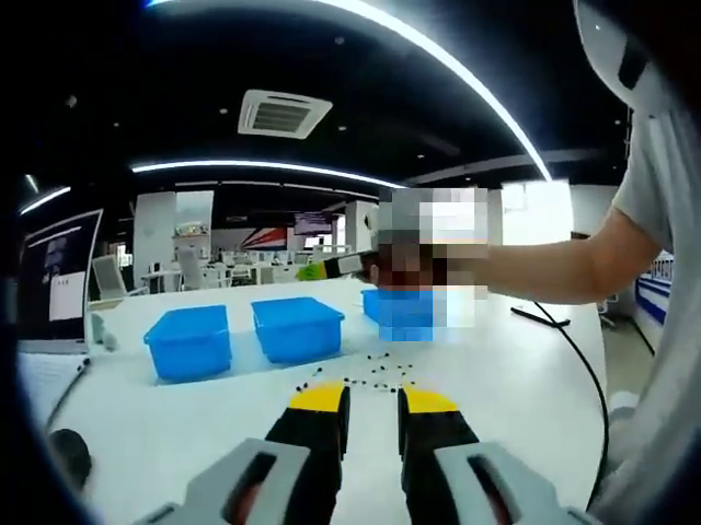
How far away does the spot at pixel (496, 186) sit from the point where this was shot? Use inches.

About 165.3 inches

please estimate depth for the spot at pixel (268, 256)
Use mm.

About 4911 millimeters

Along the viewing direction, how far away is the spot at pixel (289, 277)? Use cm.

About 315.4 centimeters

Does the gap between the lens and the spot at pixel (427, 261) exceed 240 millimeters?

Yes

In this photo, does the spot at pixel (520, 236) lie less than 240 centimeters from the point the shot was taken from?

No

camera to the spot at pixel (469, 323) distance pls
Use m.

About 0.457 meters

